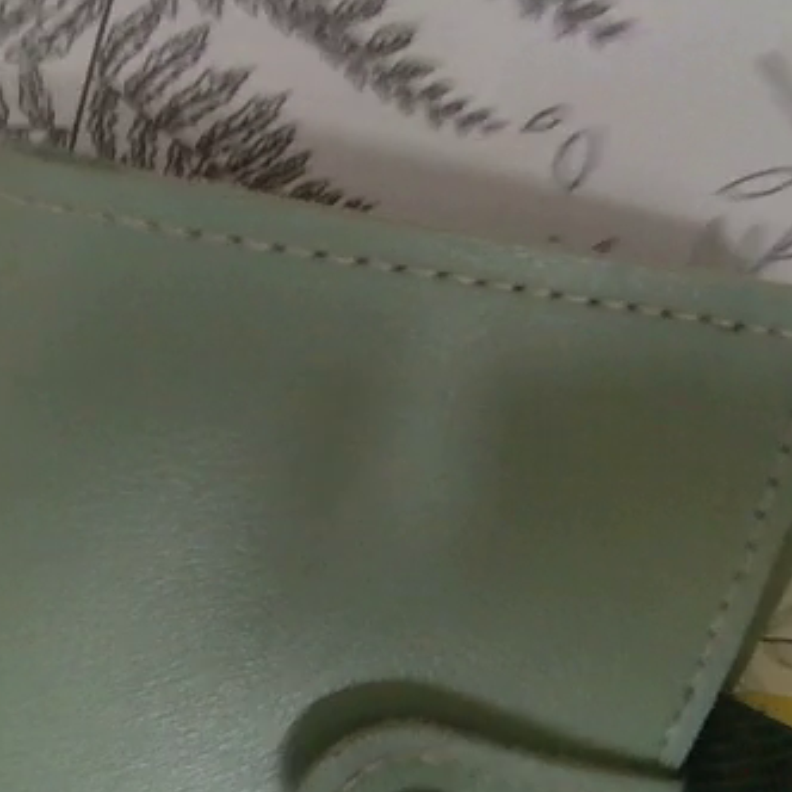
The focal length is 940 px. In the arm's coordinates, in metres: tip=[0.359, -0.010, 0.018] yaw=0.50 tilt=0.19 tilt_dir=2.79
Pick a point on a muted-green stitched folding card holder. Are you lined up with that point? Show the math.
Muted-green stitched folding card holder: pixel (339, 533)
Where the gripper would land: (286, 740)
Error right in the image ≈ 0.005 m
Error up in the image ≈ 0.026 m
Image right, in the arm's axes = (cos(yaw), sin(yaw)) = (cos(0.50), sin(0.50)) = (0.878, 0.479)
Image up, in the arm's axes = (-sin(yaw), cos(yaw)) = (-0.479, 0.878)
Move = error right × image right + error up × image up = 0.005 × (0.878, 0.479) + 0.026 × (-0.479, 0.878) = (-0.008, 0.025) m
New position = tip + move = (0.359, -0.010) + (-0.008, 0.025) = (0.351, 0.015) m
Distance to move = √((-0.008)² + 0.025²) = 0.026 m
Lined up (within 0.02 m)? 0.026 ≥ 0.02, so no
